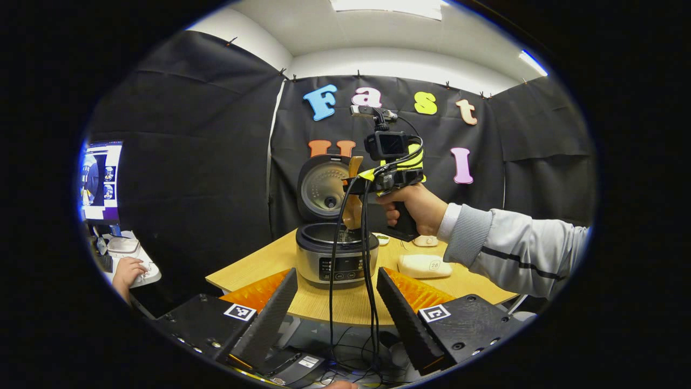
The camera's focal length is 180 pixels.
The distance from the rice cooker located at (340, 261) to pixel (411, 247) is 51 centimetres.
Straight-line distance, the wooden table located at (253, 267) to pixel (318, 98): 125 centimetres.
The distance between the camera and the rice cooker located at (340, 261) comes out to 37 centimetres.
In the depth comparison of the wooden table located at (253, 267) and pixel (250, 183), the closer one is the wooden table located at (253, 267).
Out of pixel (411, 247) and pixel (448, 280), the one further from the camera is pixel (411, 247).
